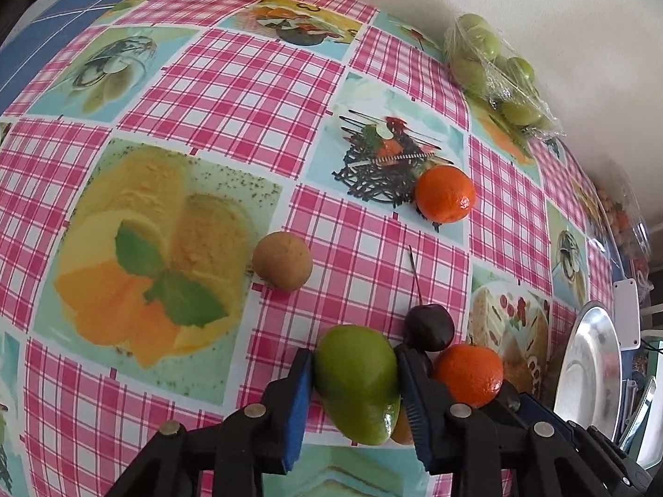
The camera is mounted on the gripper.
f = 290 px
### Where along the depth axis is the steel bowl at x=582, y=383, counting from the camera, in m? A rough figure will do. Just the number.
0.24

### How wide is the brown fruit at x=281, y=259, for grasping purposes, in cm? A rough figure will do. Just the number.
3

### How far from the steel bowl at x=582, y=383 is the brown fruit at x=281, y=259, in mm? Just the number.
345

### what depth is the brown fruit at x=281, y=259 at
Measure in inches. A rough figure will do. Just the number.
4

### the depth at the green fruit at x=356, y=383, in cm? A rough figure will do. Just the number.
10

